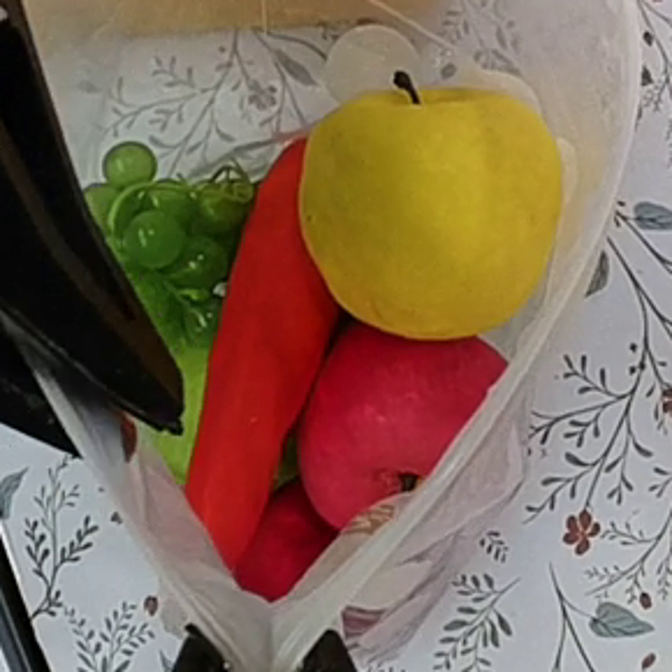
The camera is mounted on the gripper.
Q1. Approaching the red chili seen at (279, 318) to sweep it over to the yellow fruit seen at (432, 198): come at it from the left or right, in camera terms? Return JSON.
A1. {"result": "left"}

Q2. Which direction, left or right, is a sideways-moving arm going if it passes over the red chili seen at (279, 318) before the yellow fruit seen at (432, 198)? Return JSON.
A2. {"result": "right"}

